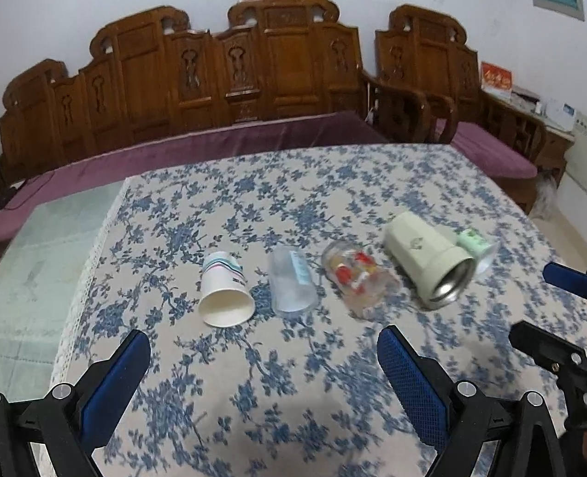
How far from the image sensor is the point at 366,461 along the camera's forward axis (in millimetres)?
221

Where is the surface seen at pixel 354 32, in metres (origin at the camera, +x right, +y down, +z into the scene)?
(0.324, -1.005, 1.102)

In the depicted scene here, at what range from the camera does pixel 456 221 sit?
50.6cm

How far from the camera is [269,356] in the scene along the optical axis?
321 mm

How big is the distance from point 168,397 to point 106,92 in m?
1.419

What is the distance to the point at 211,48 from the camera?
41.60 inches

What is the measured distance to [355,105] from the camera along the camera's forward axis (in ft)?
4.208

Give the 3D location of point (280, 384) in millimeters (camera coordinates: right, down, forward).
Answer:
(-11, 166, 293)

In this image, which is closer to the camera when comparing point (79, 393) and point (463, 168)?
point (79, 393)

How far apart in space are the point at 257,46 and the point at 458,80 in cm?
112.7

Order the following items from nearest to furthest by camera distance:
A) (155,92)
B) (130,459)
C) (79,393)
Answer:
(79,393)
(130,459)
(155,92)

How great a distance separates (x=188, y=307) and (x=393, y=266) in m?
0.315

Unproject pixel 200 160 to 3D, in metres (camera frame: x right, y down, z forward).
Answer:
(-0.331, -0.288, 0.963)

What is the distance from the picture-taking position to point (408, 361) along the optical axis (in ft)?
0.293

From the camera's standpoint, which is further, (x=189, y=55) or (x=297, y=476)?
(x=189, y=55)

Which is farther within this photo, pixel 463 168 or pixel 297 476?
pixel 463 168

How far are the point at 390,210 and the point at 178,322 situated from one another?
1.393ft

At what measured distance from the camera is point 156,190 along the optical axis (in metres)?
0.616

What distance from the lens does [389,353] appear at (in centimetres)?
10.3

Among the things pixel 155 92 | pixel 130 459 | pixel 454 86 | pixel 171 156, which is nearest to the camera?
pixel 130 459

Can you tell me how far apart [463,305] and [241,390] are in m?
0.333

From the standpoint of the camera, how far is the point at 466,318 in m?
0.347

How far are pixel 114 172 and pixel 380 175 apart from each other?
0.989 metres
